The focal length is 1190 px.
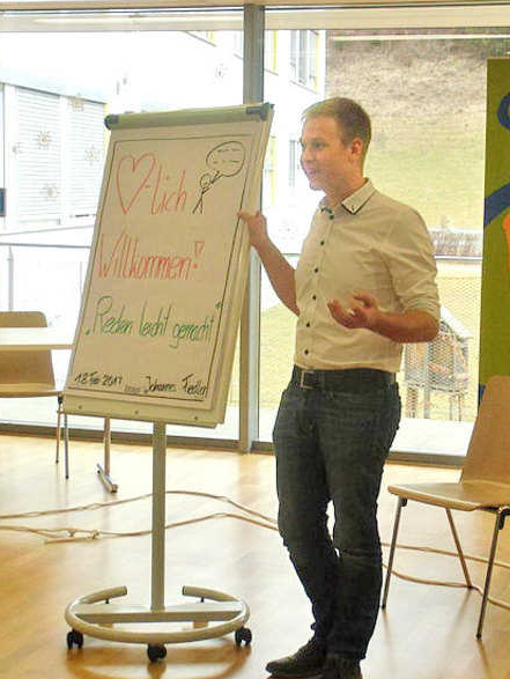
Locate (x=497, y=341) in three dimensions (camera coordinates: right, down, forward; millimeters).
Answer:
(1222, 12, 5991)

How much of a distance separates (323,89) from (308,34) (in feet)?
1.15

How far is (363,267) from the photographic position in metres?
3.37

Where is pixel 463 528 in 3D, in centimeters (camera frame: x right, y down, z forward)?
(99, 90, 566)

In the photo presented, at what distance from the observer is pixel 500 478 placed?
4603mm

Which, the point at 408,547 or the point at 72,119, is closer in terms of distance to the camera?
the point at 408,547

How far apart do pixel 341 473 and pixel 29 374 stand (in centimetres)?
388

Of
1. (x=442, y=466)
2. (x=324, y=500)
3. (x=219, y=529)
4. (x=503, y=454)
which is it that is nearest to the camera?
(x=324, y=500)

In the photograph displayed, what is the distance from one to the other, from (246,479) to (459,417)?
144 centimetres

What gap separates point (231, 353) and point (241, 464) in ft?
11.4

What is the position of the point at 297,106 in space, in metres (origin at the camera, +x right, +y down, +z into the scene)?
(0.27, -1.46, 7.47)

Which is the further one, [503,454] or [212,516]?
[212,516]

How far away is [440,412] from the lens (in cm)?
722

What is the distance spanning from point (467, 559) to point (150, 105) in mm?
3847

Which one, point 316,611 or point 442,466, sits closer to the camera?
point 316,611

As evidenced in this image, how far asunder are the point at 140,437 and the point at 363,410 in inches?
177

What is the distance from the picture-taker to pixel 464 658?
3.90 metres

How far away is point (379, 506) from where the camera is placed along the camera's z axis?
6122 millimetres

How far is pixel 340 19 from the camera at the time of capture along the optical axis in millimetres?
7268

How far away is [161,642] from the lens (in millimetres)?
3804

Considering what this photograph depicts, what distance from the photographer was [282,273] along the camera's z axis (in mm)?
3672

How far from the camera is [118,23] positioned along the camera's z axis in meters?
7.65

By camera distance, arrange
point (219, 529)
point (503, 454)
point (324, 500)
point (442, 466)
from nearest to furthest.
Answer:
point (324, 500) < point (503, 454) < point (219, 529) < point (442, 466)
